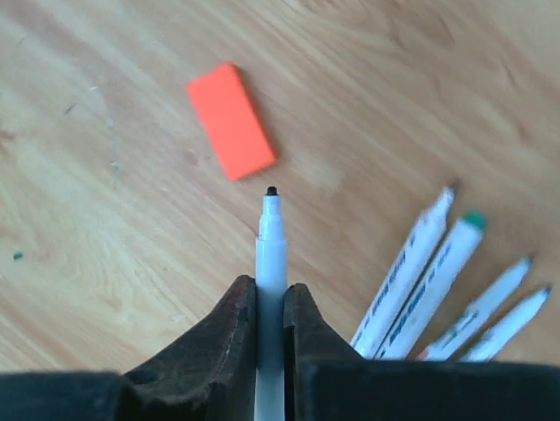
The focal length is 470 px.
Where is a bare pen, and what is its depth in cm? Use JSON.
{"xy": [271, 235], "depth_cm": 13.3}
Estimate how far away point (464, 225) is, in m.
0.21
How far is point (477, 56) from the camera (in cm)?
20.7
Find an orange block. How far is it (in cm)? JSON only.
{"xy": [231, 120], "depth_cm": 21.6}
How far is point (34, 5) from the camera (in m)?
0.24
